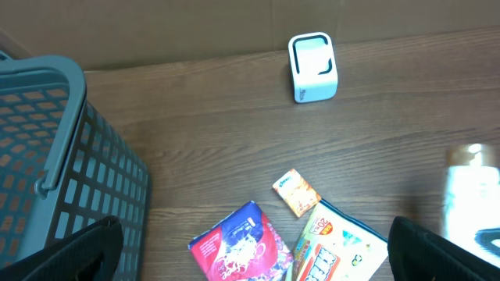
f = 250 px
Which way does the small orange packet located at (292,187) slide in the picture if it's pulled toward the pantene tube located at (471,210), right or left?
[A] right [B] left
[A] right
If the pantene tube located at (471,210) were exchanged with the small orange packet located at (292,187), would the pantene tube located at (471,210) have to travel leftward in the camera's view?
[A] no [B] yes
[B] yes
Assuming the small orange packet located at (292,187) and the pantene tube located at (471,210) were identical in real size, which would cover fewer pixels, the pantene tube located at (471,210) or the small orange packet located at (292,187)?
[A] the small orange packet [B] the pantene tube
[A] the small orange packet
